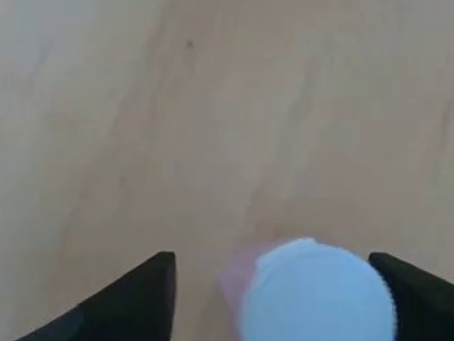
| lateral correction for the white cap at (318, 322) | right 0.4 cm |
